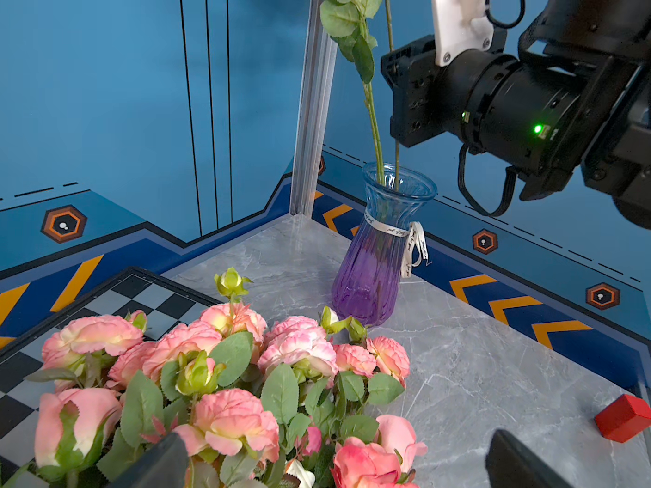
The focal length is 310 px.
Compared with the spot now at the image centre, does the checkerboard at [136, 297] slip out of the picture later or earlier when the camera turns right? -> earlier
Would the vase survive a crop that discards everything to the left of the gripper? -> yes
